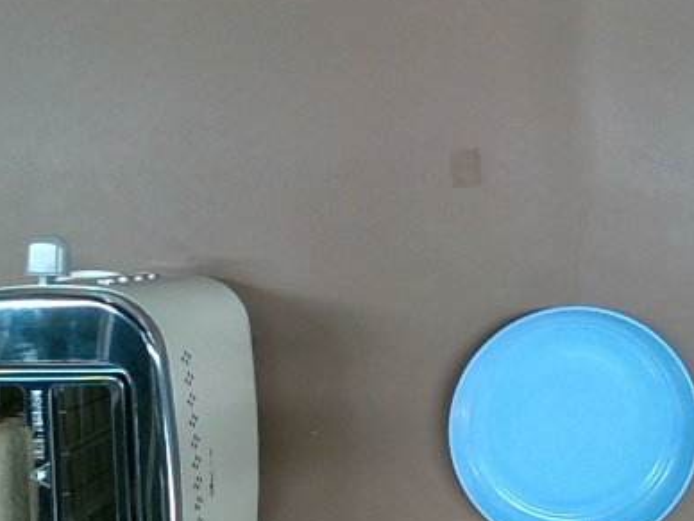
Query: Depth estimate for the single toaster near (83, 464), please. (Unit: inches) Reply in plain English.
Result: The z-distance from the camera to the single toaster near (83, 464) is 18.0 inches.
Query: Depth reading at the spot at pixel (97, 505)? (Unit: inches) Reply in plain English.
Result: The spot at pixel (97, 505) appears at a camera distance of 18.5 inches.
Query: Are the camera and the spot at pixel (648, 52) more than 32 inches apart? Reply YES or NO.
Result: NO.
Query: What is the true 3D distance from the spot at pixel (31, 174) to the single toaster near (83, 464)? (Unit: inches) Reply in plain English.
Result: The straight-line distance between the spot at pixel (31, 174) and the single toaster near (83, 464) is 10.7 inches.
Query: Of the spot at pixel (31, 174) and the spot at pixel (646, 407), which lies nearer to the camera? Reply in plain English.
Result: Measured from the camera, the closer of the spot at pixel (31, 174) and the spot at pixel (646, 407) is the spot at pixel (646, 407).
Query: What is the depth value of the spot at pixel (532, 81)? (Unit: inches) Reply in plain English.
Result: Measured from the camera, the spot at pixel (532, 81) is 21.4 inches away.
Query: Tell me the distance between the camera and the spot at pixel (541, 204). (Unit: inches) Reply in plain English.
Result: The spot at pixel (541, 204) sits 21.5 inches from the camera.
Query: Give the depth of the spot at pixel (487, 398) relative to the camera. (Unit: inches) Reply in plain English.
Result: From the lens, the spot at pixel (487, 398) is about 21.7 inches away.
